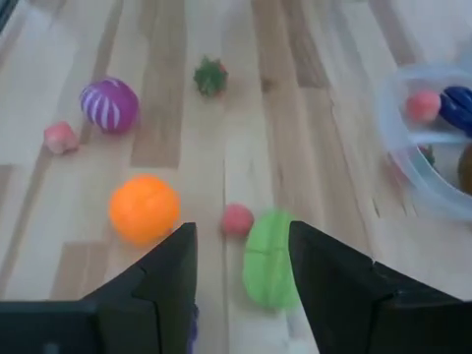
After a top-bottom mirror of this image, would the blue eggplant sit in the left or right half?
=> right
Which side of the blue eggplant is its far side from the gripper, left or right, as the camera sees it?
=> right
In OpenGL-style texture coordinates with v = 0 at the bottom of the image, which has the greater v, the blue eggplant or the green fruit at (267, 273)?
=> the blue eggplant
